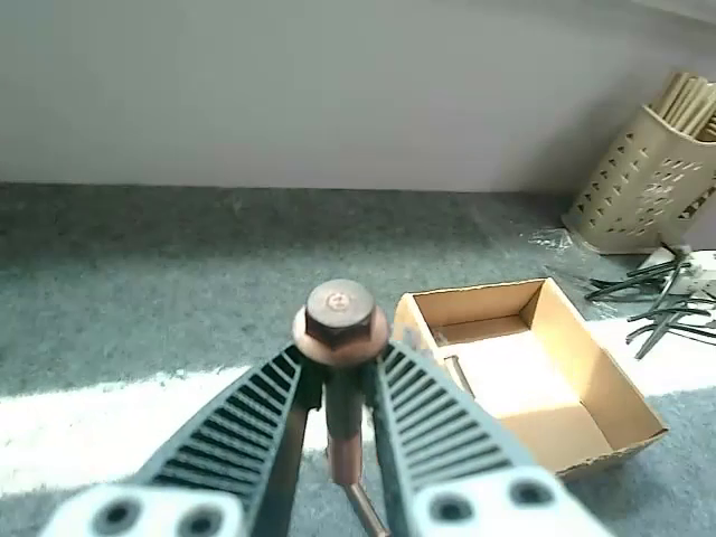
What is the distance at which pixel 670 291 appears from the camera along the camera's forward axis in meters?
0.548

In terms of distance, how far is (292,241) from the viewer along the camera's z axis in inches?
18.64

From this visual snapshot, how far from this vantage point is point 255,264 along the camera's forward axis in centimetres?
43.9

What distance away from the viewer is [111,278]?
391 millimetres

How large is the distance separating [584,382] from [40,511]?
1.263 feet

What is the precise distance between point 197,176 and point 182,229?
66 millimetres

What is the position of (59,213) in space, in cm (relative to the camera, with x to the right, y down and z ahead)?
(-25.0, -4.6, 42.5)

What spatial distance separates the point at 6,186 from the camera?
0.431 m

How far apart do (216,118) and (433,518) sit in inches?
17.14

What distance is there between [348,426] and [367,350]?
0.91 inches

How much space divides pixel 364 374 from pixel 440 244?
422 mm

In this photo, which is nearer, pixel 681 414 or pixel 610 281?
pixel 681 414

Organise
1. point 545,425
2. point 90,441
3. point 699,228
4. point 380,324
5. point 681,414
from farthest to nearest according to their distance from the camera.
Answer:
point 699,228
point 681,414
point 545,425
point 90,441
point 380,324

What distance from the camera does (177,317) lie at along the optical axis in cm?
38.0

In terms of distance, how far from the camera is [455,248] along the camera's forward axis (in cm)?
53.0

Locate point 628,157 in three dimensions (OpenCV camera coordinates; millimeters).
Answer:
(277, -114, 521)

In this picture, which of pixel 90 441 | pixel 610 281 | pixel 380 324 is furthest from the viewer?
pixel 610 281

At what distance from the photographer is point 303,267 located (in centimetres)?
45.2

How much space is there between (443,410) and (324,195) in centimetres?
45.9

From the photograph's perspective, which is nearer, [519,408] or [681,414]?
[519,408]

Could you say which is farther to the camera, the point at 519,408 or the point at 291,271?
the point at 291,271

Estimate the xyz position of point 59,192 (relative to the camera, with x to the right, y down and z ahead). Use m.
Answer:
(-0.259, -0.065, 0.441)

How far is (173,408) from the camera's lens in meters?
0.329
